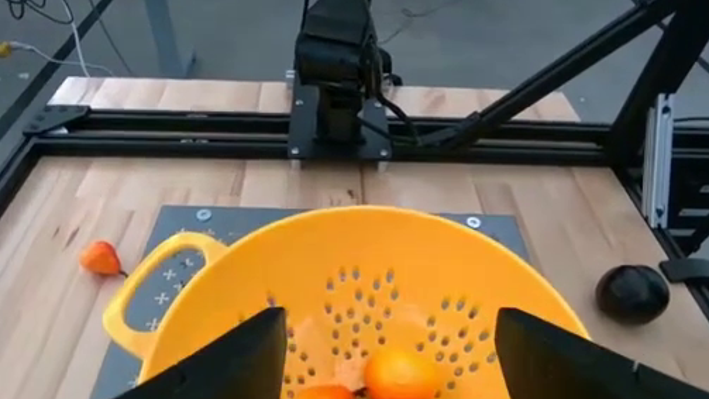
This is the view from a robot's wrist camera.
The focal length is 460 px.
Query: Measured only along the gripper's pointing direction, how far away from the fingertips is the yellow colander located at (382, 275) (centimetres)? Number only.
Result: 9.9
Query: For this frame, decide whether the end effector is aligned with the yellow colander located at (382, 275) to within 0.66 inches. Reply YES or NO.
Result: NO
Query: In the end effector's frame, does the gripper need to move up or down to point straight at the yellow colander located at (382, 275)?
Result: down
